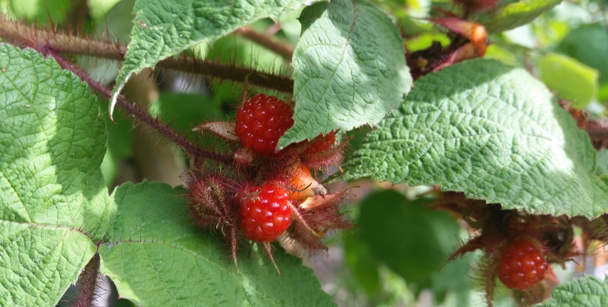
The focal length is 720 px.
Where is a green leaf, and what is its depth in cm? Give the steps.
Position in the image: (406, 234)
Edge pixels: (361, 206), (446, 259)
Span in pixels = √((446 - 361)² + (259 - 206)²) = 100 px
Physical span ≈ 4.3 cm
Distance = focal length × physical span / span in pixels = 720 × 4.3 / 100 = 31.0 cm
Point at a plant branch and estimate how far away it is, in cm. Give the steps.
Position in the image: (143, 115)
Edge pixels: (43, 53), (231, 161)
Span in pixels = √((231 - 43)² + (161 - 53)²) = 217 px
Physical span ≈ 5.3 cm
Distance = focal length × physical span / span in pixels = 720 × 5.3 / 217 = 17.6 cm
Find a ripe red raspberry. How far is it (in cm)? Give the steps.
Position in the image: (263, 122)
Edge pixels: (249, 146), (277, 98)
Span in pixels = √((277 - 249)² + (146 - 98)²) = 56 px
Physical span ≈ 1.3 cm
Distance = focal length × physical span / span in pixels = 720 × 1.3 / 56 = 16.7 cm
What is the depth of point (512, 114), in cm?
18.8
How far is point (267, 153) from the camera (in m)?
0.167
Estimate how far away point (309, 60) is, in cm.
16.1
